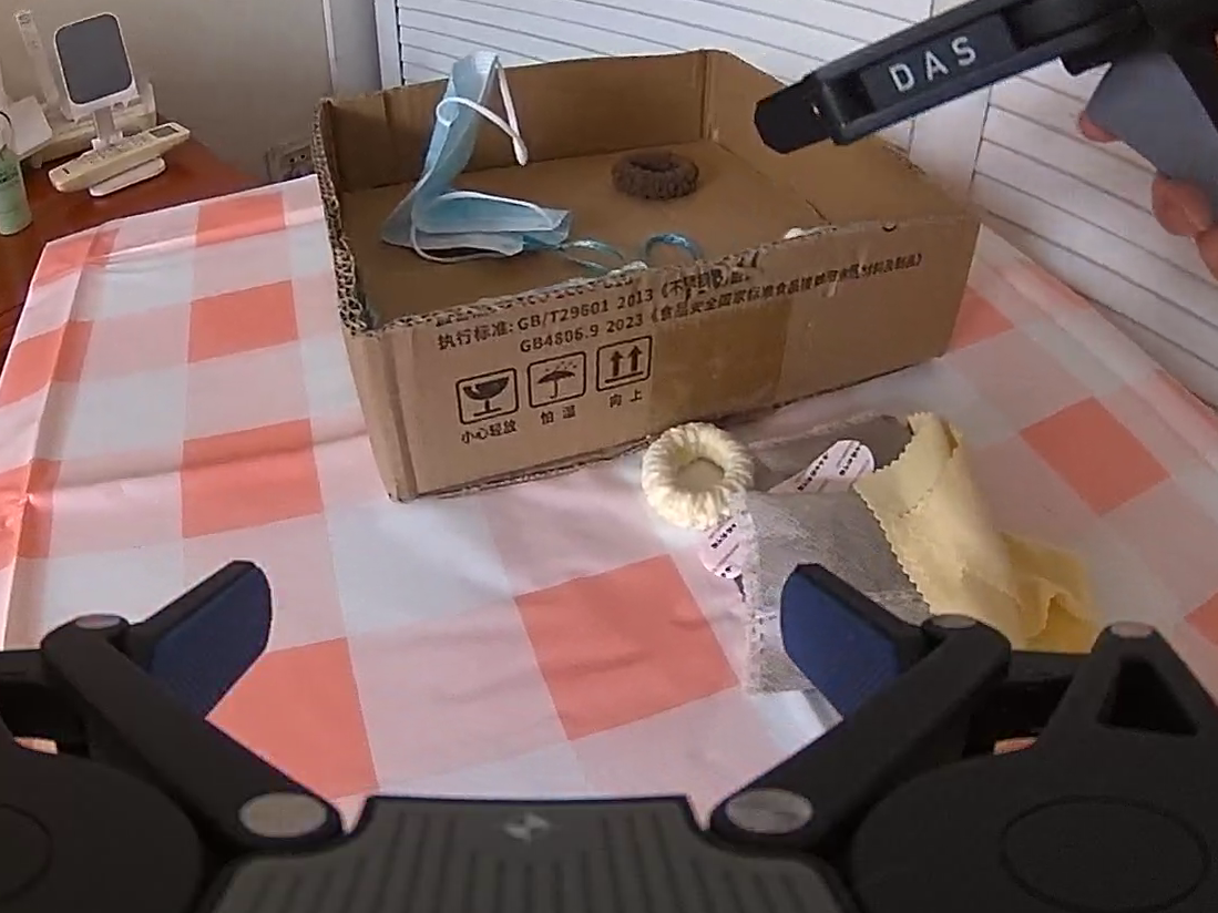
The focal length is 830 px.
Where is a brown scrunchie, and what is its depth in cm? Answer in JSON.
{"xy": [643, 174], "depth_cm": 43.6}
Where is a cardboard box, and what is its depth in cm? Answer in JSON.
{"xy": [494, 369], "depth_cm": 26.5}
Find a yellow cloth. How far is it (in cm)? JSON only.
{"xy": [1031, 590], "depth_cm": 20.9}
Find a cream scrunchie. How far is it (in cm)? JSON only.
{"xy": [686, 504], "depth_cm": 27.1}
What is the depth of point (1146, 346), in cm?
43.0
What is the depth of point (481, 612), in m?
0.257
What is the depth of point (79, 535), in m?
0.278
